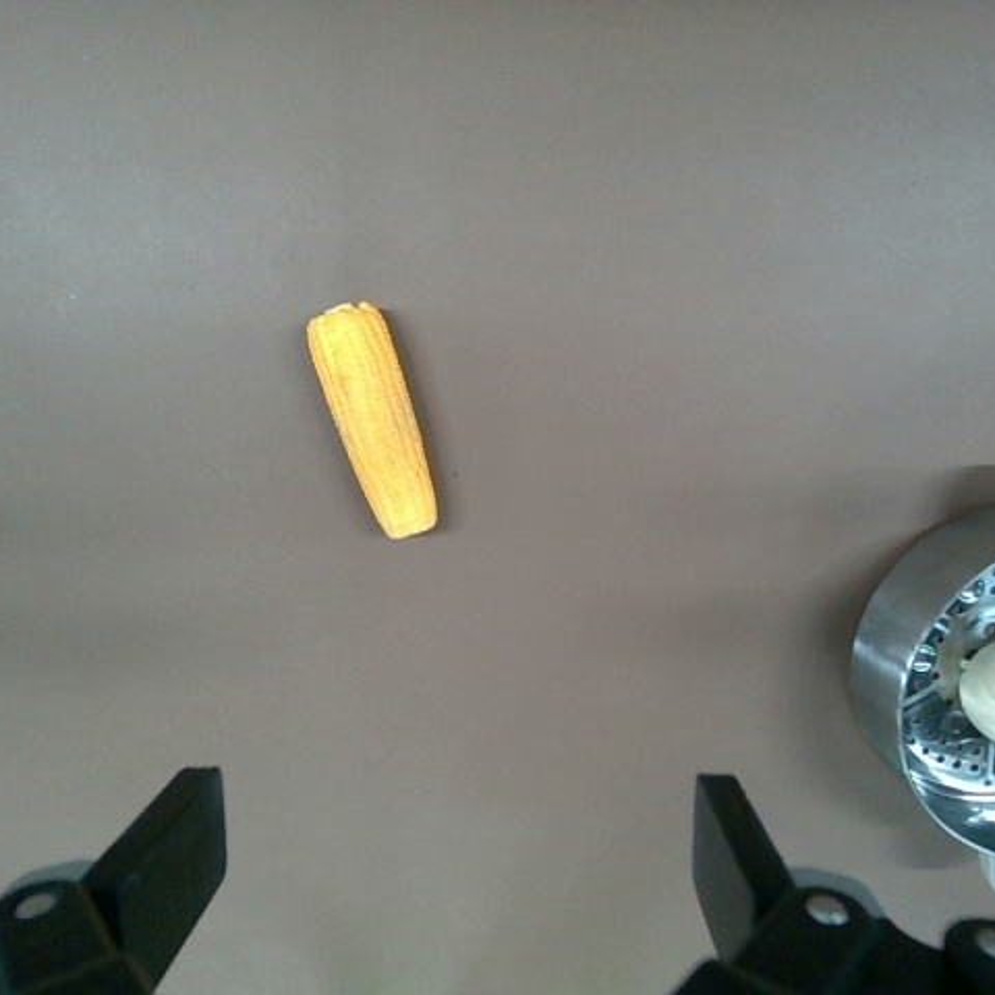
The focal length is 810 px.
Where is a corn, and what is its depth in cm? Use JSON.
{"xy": [355, 357], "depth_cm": 49.7}
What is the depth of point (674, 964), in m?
0.648
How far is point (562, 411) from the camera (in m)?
0.551
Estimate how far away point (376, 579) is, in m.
0.575
